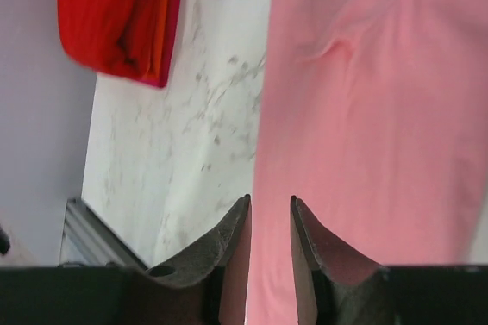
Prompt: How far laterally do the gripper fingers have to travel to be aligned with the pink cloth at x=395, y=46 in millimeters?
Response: right 95mm

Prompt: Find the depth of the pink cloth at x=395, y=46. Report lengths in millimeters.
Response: 256mm

